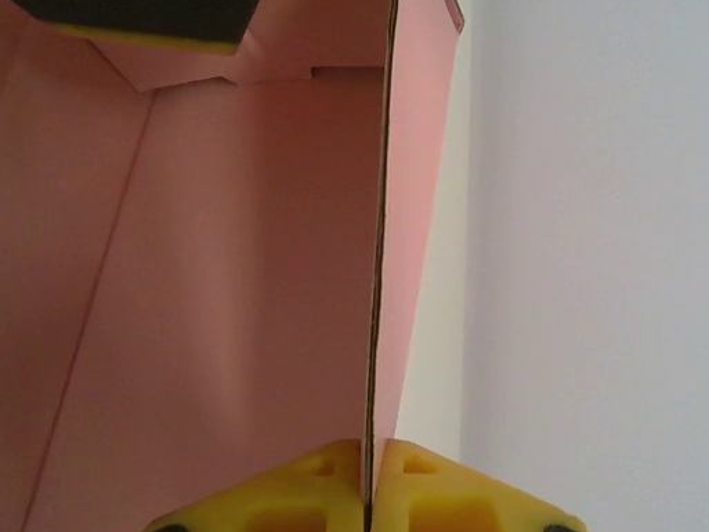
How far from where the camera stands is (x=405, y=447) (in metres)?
0.086

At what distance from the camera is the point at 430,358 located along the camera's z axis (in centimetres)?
45.8

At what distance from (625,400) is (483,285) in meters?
0.178

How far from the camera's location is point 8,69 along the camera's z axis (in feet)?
0.446

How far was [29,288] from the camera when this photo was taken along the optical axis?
15.1cm

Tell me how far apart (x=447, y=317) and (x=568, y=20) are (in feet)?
0.968

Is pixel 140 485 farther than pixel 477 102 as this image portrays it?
No

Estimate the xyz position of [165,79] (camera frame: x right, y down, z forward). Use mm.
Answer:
(-60, -59, 170)

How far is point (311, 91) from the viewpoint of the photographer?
0.164 metres

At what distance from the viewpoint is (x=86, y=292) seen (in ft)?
0.551

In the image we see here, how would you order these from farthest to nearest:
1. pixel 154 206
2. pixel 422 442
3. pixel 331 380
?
pixel 422 442 → pixel 154 206 → pixel 331 380

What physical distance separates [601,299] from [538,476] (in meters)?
0.214

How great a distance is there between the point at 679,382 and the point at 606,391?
6.6 centimetres

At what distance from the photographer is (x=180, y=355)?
0.520ft

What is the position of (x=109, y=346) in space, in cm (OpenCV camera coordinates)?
(-7.5, 2.5, 16.6)

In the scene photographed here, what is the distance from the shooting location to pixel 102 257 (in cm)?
17.2

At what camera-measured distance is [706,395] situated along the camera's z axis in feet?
1.622

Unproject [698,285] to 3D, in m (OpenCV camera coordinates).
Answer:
(0.309, 0.017, 0.480)

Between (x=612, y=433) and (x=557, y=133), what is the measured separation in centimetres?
30.5

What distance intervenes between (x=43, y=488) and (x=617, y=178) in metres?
0.497

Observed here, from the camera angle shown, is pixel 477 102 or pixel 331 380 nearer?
pixel 331 380

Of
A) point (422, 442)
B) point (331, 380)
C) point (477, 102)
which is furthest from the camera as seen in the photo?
point (477, 102)

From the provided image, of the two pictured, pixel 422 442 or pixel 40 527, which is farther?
pixel 422 442
